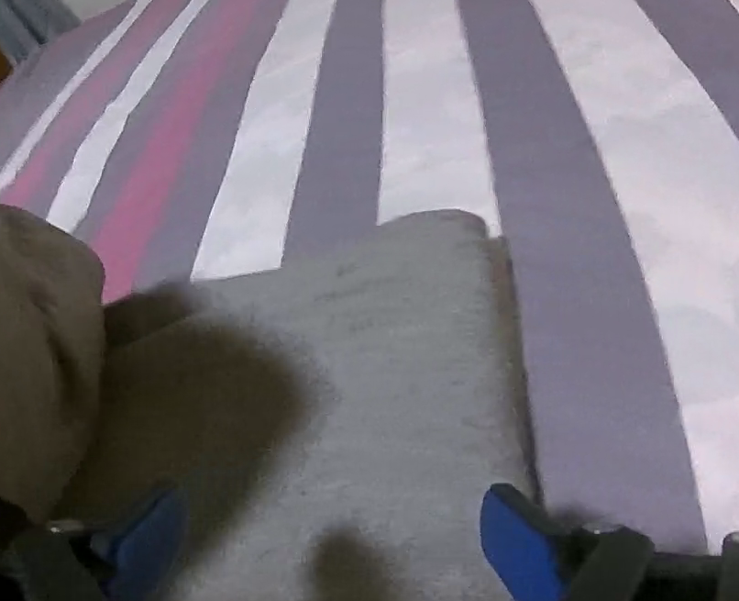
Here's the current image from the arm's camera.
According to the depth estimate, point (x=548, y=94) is 13 inches from the camera.
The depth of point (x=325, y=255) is 12 inches.
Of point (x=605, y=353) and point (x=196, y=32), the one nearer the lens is point (x=605, y=353).
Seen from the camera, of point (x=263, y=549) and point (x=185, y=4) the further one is point (x=185, y=4).
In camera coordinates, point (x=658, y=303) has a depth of 8 inches.
